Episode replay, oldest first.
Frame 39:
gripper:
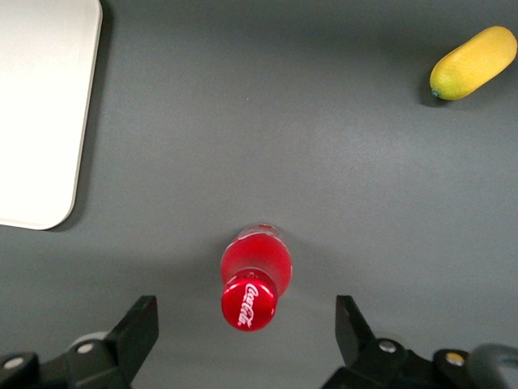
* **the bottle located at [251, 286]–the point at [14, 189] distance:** 320 mm
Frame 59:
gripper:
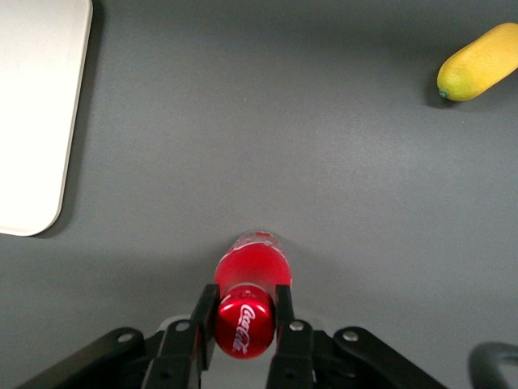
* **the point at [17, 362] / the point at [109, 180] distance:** 204 mm
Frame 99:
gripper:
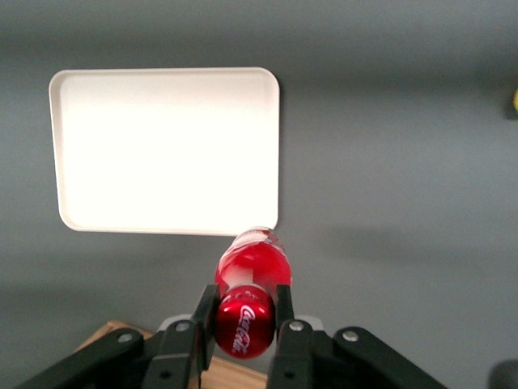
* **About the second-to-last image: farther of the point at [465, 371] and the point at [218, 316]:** the point at [465, 371]
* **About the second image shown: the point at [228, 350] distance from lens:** 133 mm
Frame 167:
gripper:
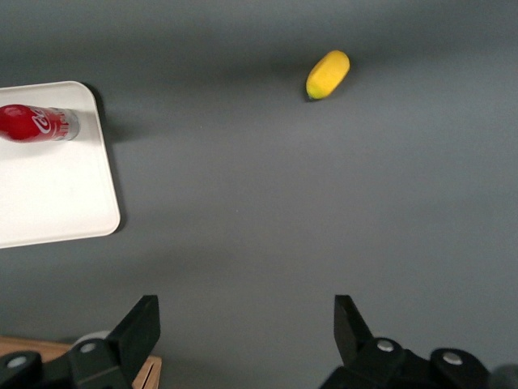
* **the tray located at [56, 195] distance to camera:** 548 mm
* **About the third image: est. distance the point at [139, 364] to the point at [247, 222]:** 440 mm
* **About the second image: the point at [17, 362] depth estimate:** 311 mm
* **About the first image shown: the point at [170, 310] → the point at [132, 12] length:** 324 mm
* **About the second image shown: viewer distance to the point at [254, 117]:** 317 mm
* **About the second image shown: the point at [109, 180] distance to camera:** 315 mm
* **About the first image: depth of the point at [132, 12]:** 336 mm
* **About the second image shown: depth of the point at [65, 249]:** 313 mm
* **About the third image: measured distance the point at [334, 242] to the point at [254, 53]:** 329 mm
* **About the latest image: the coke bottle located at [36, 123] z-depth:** 419 mm
